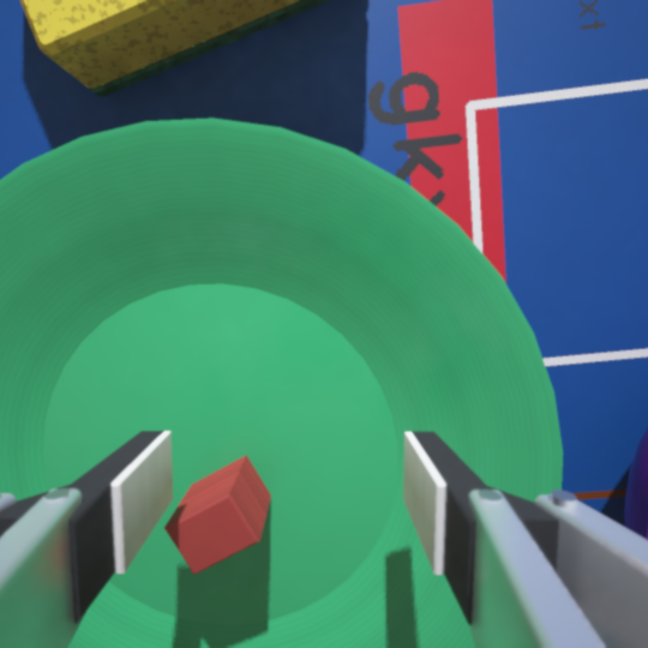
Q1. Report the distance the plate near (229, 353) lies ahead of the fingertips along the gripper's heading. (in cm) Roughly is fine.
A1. 3 cm.

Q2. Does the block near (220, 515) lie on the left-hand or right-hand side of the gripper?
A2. Left.

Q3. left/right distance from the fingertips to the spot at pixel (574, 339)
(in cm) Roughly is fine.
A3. Right by 11 cm.

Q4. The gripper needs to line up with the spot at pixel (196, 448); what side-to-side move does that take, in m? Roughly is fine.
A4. Left by 0.04 m.

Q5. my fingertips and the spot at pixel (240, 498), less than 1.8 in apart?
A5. Yes.

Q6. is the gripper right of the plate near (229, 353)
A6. Yes.

